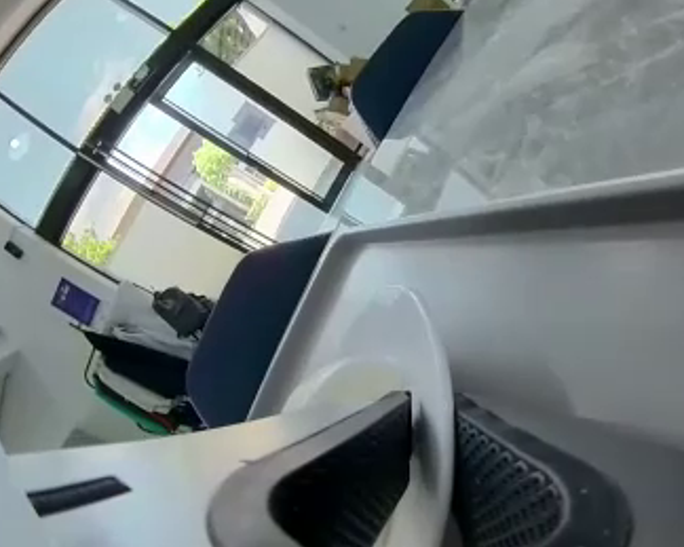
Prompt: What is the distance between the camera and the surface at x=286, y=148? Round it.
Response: 368 centimetres

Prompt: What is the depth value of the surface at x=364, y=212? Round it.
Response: 42 centimetres

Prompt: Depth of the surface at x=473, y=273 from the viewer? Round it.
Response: 16 centimetres

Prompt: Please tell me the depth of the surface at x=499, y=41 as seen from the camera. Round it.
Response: 30 centimetres

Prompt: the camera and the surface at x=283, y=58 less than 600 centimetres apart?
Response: yep

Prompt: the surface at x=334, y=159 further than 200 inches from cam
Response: nope

